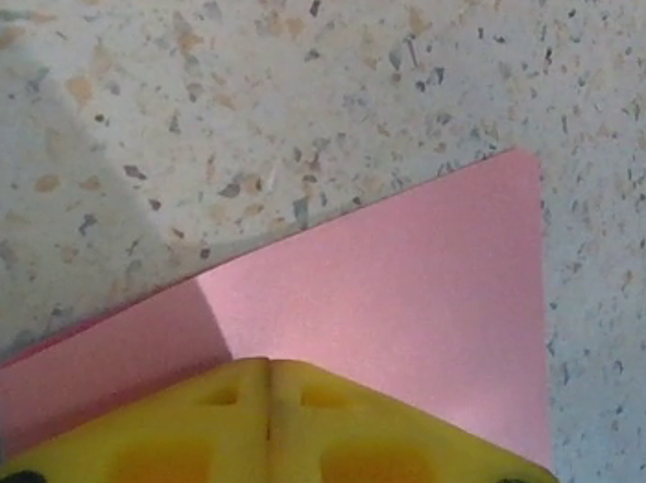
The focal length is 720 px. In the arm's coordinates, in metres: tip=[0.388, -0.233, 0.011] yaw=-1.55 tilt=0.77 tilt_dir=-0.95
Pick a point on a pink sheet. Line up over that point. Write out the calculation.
Pink sheet: at (410, 295)
Going straight down, the gripper lands at: (256, 395)
Error right in the picture: about 0.030 m
Error up in the picture: about 0.008 m
Picture right, in the arm's axes = (cos(yaw), sin(yaw)) = (cos(-1.55), sin(-1.55)) = (0.021, -1.000)
Picture up, in the arm's axes = (-sin(yaw), cos(yaw)) = (1.000, 0.021)
Move = error right * picture right + error up * picture up = 0.030 * (0.021, -1.000) + 0.008 * (1.000, 0.021) = (0.009, -0.030) m
Target = tip + move = (0.388, -0.233) + (0.009, -0.030) = (0.397, -0.263) m
Distance to move = sqrt(0.009^2 + (-0.030)^2) = 0.031 m
Lined up already (within 0.02 m)? 0.031 >= 0.02, so no
